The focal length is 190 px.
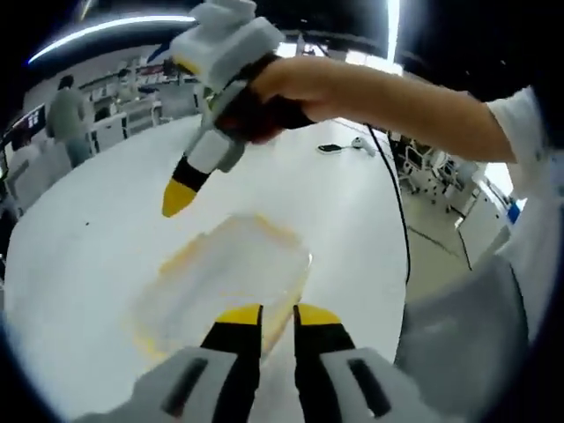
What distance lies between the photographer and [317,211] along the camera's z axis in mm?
360

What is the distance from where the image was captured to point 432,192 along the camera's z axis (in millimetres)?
2346

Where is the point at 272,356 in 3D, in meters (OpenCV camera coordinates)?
(-0.006, 0.150, 0.162)

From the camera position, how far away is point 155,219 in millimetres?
289

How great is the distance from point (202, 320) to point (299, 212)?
9.77 inches

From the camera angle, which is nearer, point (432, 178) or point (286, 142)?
point (286, 142)

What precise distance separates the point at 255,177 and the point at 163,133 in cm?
63.5

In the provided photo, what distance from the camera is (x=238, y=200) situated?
0.356 metres

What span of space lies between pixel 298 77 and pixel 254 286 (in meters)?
0.228

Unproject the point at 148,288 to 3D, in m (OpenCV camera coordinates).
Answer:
(-0.177, 0.095, 0.194)

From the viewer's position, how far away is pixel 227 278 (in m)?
0.230

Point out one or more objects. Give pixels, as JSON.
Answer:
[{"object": "clear plastic food container", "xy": [225, 278]}, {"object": "round white table", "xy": [88, 238]}, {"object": "cable", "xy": [339, 148]}]

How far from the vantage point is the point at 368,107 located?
0.106 meters

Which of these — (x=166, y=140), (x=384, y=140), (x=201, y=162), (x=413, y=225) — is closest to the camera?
(x=201, y=162)

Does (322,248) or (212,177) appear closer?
(322,248)

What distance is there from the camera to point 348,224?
342 millimetres

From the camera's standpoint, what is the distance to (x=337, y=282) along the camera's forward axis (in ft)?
0.798

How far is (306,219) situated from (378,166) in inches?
19.39
